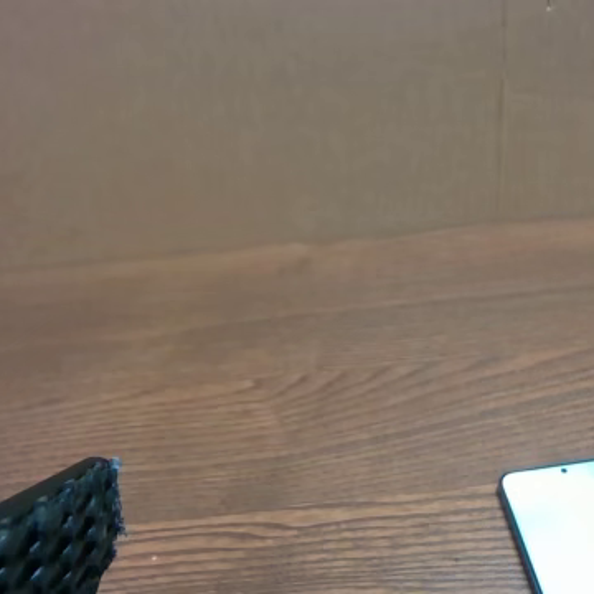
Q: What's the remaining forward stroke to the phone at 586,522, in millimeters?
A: 122 millimeters
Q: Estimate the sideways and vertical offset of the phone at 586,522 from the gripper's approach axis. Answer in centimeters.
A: right by 10.6 centimeters, down by 14.8 centimeters
